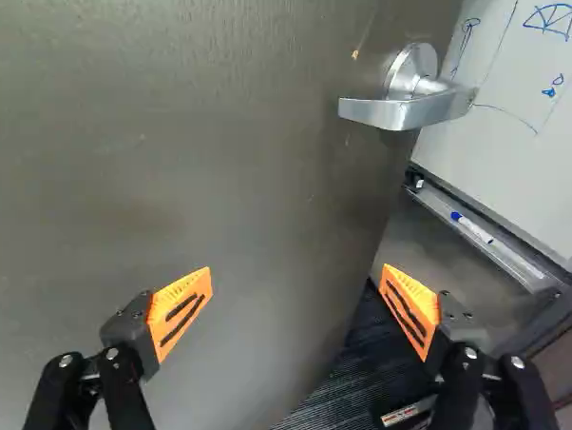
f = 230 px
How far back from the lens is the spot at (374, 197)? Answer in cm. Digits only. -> 34.4
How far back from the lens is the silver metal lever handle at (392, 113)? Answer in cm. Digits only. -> 18.4
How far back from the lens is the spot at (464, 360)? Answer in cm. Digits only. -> 9.7
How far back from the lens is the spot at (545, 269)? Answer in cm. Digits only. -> 45.6
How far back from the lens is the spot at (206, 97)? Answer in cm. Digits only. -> 15.3
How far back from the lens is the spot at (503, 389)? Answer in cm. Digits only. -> 9.4
